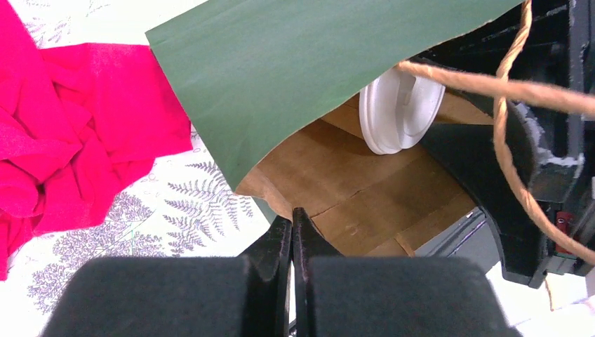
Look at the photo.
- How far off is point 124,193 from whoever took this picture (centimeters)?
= 34.2
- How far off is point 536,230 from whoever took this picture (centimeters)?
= 16.7
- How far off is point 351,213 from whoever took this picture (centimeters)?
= 21.2
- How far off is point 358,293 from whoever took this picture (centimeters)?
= 3.2
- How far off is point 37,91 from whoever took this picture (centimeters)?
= 29.7
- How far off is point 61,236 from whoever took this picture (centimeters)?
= 32.9
